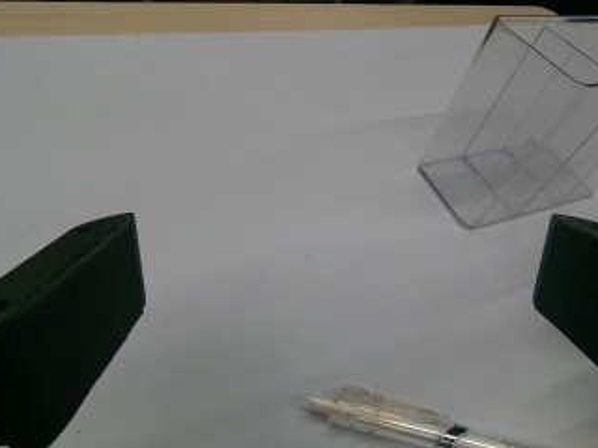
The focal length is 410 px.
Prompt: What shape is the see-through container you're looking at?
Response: It's a boxy, rectangular container with straight sides and a rounded corner at its base.

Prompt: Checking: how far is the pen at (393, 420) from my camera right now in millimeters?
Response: 163

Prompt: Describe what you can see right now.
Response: A clear plastic container stands towards the right on a white surface, and a clear pen with a black band lies nearer to me. My two dark gripper fingers show at the left and right edges. A light wood-coloured strip runs along the far side.

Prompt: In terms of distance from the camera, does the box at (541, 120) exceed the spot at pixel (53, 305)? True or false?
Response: True.

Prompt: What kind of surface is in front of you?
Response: It's a flat, plain white surface with a light wood-coloured strip along its far side.

